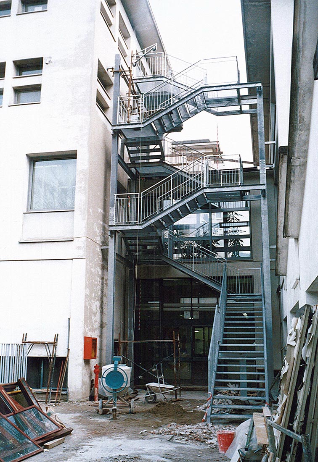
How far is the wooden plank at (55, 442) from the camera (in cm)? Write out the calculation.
Edges: (43, 448), (64, 439)
Actual size ≈ 39.4 cm
Apparent size = √((64 − 43)² + (448 − 439)²) = 23 px
Focal length ≈ 460 px
Depth = focal length × actual size / apparent size = 460 × 39.4 / 23 = 788.0 cm
